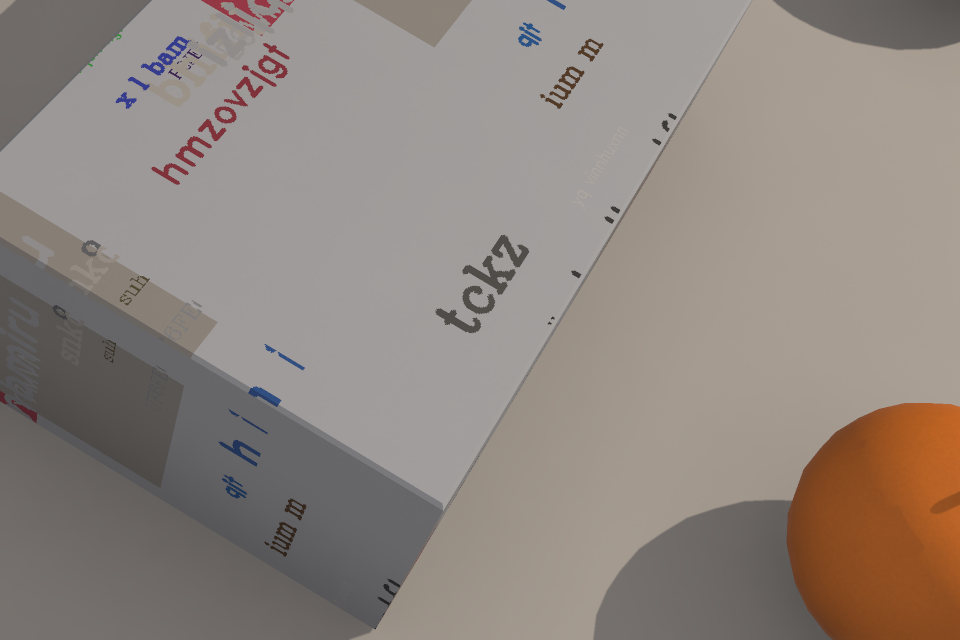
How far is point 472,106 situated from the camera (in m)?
0.345

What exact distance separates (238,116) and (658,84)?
9.8cm

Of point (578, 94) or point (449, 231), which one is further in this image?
point (578, 94)

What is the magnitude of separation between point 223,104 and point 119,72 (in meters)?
0.022

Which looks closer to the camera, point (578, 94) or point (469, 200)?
point (469, 200)

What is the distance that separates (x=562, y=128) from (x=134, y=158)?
93 millimetres

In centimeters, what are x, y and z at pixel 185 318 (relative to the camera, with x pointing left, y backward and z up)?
(5.5, -29.7, 0.0)

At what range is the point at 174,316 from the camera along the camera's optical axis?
29.7 cm

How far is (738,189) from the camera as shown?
0.436 metres

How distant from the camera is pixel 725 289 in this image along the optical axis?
16.38 inches

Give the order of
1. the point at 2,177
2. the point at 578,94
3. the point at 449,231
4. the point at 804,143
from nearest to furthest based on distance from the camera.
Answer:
the point at 2,177 → the point at 449,231 → the point at 578,94 → the point at 804,143

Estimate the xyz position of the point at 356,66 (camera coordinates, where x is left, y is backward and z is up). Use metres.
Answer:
(0.026, -0.342, 0.054)

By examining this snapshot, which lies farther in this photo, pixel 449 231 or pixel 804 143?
pixel 804 143

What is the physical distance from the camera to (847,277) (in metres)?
0.430

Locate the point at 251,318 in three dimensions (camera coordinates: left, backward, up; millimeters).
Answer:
(43, -301, 0)

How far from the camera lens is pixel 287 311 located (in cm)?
30.4

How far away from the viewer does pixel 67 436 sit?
341mm

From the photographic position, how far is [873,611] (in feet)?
1.094

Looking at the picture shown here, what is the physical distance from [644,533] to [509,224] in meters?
0.086

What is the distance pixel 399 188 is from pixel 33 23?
130mm

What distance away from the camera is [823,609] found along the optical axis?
13.59 inches

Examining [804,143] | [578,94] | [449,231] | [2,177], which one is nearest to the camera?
[2,177]

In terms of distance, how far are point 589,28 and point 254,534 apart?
13.8 centimetres
